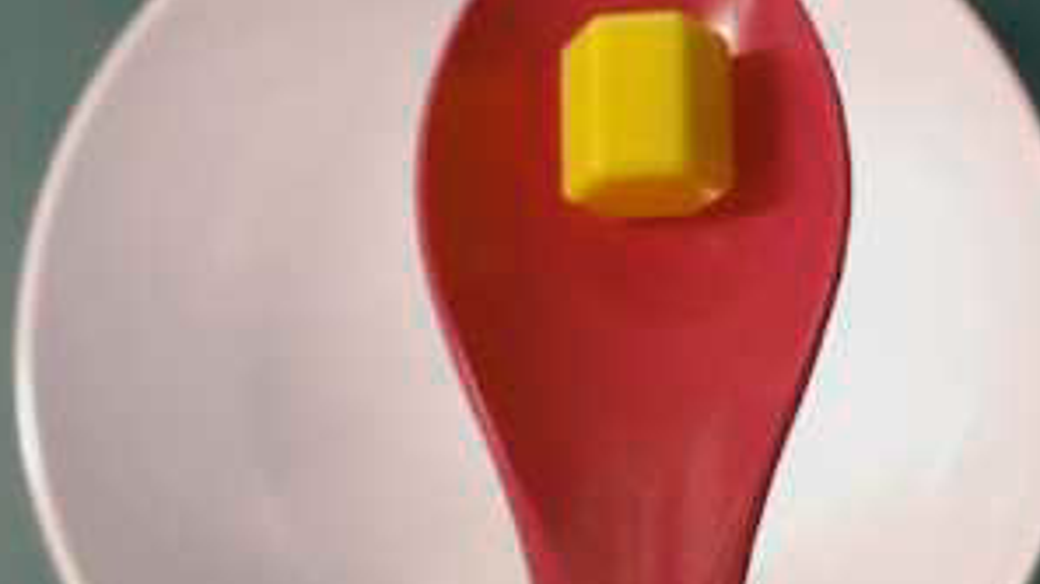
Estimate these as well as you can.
Prompt: Estimate depth: the red spoon.
Response: 0.155 metres

Prompt: The yellow hexagonal prism block width?
Response: 0.012 metres

Prompt: How far back from the lens is the yellow hexagonal prism block?
Response: 0.153 metres

